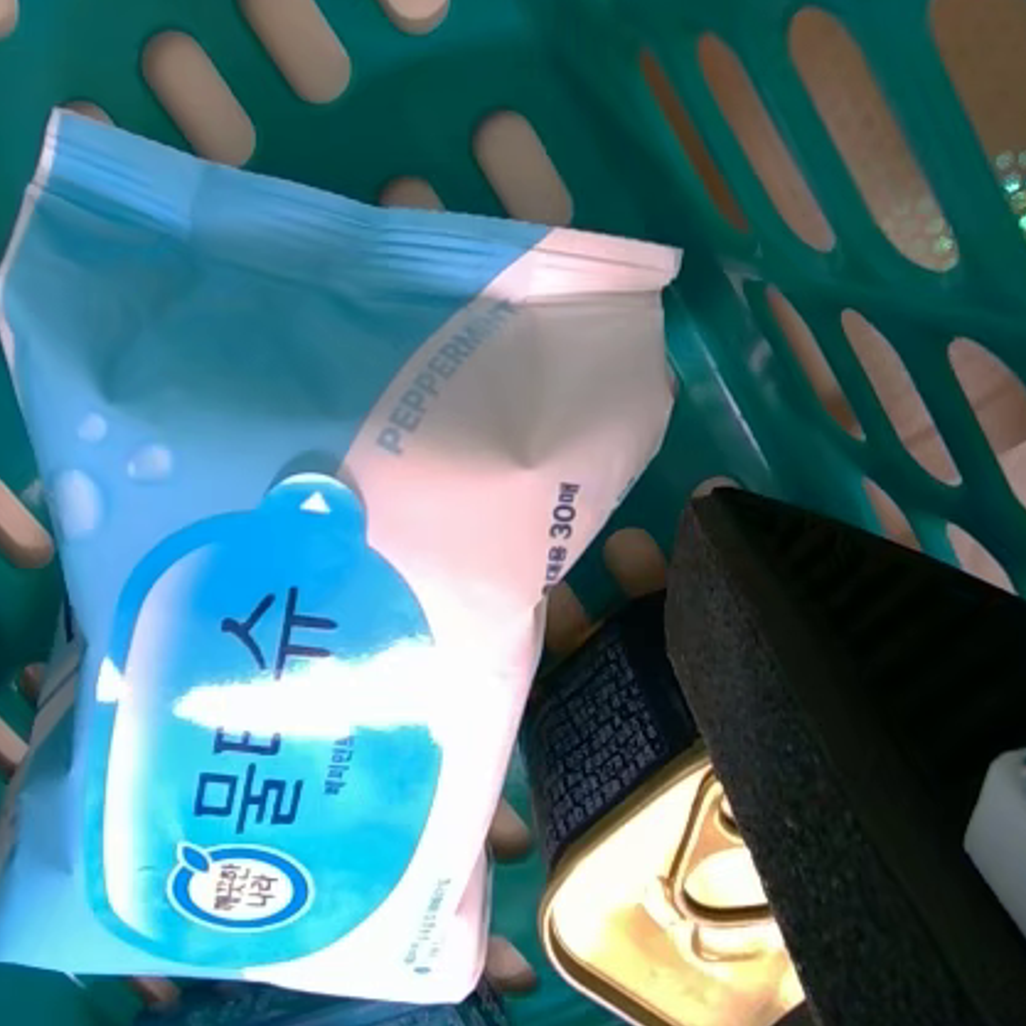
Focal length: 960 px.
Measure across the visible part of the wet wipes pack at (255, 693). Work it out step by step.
Real span ≈ 11.8 cm
Edges: (193, 976), (363, 205)
Span in the image = √((363 - 193)² + (976 - 205)²) = 790 px
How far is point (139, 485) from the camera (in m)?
0.112
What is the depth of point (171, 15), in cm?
14.5
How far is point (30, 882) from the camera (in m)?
0.140
